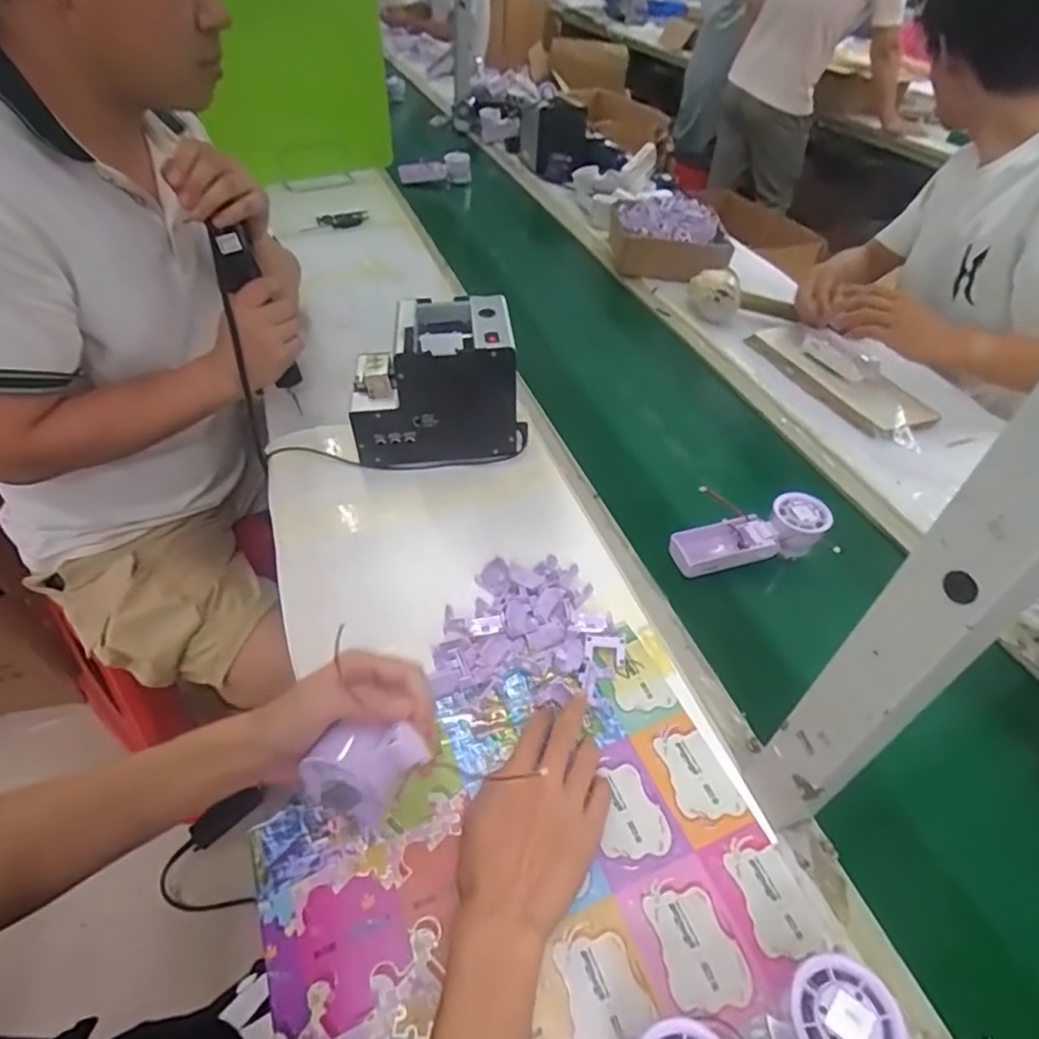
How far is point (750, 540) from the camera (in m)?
0.63
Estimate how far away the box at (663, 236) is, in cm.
115.6
